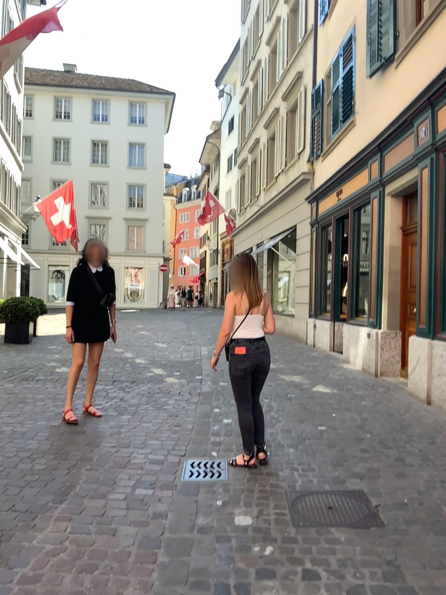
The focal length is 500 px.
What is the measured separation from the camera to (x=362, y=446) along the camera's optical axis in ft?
13.2

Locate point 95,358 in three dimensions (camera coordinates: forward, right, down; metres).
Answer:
(4.83, -1.25, 0.60)

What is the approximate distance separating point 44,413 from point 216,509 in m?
2.43

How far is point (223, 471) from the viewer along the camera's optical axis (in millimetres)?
3506

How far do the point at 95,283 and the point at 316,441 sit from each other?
2.49 metres

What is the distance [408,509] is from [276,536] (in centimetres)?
89

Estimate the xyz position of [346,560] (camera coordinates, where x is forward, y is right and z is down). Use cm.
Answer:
(239, 59, 127)

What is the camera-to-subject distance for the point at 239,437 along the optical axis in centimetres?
412

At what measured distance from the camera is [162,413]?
4910 mm

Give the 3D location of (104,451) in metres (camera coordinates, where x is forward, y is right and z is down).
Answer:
(3.82, -0.92, 1.19)

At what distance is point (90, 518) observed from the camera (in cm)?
273

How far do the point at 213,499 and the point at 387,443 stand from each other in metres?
1.75

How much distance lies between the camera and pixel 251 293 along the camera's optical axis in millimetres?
3596

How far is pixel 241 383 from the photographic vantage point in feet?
11.9

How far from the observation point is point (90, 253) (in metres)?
4.83

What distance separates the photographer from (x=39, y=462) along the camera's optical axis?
11.5 ft

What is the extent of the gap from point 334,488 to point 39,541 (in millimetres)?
1820
